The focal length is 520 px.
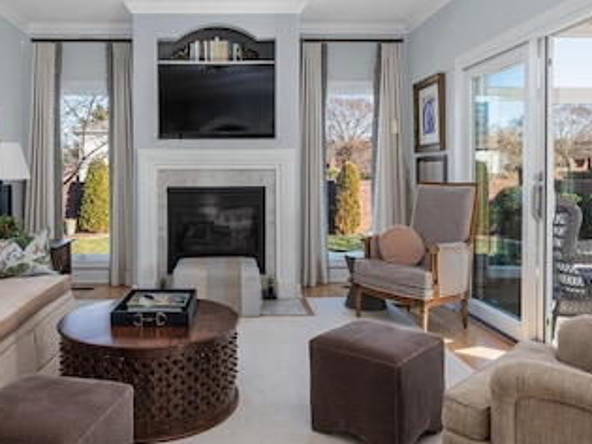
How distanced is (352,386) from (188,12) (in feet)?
11.4

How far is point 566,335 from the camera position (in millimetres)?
2082

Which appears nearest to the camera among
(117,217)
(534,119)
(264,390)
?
(264,390)

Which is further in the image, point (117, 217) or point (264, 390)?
point (117, 217)

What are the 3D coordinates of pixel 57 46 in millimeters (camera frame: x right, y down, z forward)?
(-2417, -1777, 4812)

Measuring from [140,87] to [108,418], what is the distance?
3.39 metres

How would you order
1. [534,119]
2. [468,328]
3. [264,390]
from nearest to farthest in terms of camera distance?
[264,390] → [534,119] → [468,328]

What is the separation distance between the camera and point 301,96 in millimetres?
5121

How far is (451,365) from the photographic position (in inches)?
131

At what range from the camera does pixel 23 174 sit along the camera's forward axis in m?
3.70

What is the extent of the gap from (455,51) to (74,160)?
379 centimetres

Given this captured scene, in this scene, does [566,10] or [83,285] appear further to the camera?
[83,285]

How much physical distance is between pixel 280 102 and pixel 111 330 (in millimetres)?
2840

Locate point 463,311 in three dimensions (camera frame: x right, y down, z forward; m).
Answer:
(1.21, 0.64, 4.13)

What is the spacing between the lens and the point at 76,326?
2428 mm

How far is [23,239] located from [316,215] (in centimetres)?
279

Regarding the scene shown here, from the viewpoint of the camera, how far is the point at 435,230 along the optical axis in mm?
4335

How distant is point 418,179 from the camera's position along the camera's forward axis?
5.33 metres

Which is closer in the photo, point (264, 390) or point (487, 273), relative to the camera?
point (264, 390)

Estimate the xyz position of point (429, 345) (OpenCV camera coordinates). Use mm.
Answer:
(552, 515, 2377)

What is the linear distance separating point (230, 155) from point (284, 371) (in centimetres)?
215

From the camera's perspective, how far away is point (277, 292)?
15.5 ft

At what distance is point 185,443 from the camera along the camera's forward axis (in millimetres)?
2287
